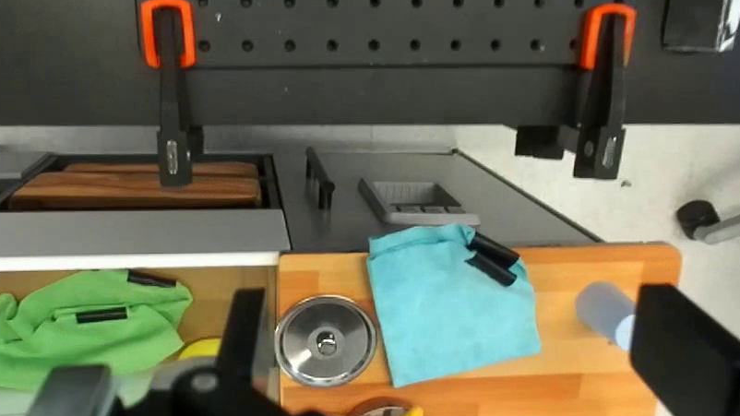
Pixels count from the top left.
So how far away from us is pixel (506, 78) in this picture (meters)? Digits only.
0.458
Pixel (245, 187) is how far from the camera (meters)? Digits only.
0.940
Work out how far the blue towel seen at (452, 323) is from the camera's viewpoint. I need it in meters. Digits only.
0.672
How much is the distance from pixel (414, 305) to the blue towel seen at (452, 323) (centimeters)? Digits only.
4.5
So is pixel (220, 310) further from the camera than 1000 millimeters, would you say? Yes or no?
no
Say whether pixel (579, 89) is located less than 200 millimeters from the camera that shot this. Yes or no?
no
